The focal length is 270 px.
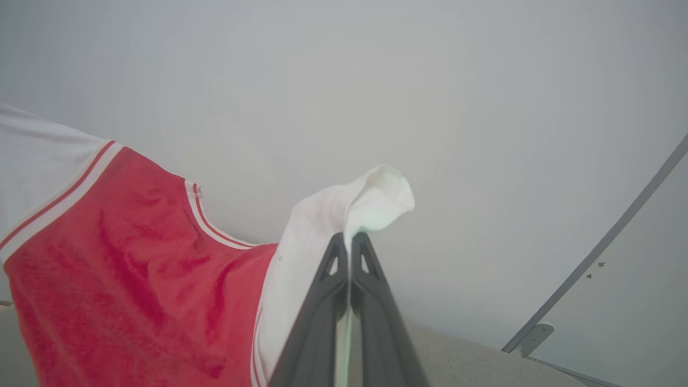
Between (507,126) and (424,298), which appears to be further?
(424,298)

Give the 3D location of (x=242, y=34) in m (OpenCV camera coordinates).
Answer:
(-0.176, -0.275, 0.459)

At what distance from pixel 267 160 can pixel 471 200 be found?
0.416 m

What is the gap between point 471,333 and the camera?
0.661m

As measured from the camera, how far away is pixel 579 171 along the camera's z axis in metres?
0.424

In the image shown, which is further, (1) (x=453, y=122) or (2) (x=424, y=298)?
(2) (x=424, y=298)

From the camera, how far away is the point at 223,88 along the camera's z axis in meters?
0.517

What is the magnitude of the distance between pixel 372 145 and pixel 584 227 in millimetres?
409

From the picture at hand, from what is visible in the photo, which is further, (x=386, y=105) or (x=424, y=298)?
(x=424, y=298)

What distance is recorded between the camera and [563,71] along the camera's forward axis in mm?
369

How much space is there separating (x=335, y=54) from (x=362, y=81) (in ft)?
0.202

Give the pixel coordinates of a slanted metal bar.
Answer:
(590,257)

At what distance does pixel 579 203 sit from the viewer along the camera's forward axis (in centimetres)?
44.9

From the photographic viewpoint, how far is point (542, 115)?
0.402 m

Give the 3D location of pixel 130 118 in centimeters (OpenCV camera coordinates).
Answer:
(-49.9, -17.2, 61.0)

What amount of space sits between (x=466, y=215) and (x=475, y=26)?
31.7 centimetres

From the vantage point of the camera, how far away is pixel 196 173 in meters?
0.637

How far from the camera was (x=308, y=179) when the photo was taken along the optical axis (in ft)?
1.851
